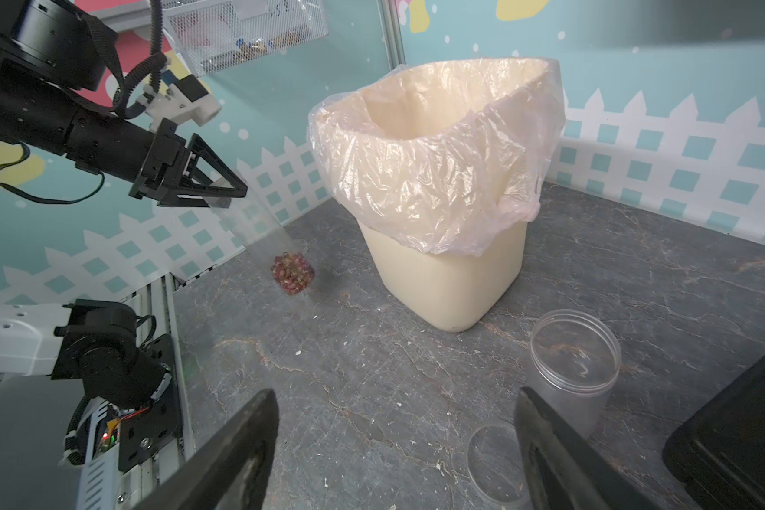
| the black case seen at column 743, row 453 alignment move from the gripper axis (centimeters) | 24.3 to the right / 12.6 down |
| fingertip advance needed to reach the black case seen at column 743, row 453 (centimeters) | 6.2 |
